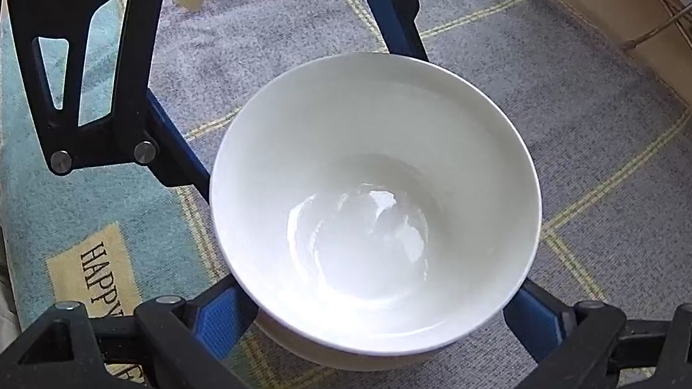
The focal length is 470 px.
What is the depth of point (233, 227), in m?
0.128
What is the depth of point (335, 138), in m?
0.168
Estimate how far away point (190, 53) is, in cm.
29.2
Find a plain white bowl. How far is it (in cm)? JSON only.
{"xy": [375, 195], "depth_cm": 16.9}
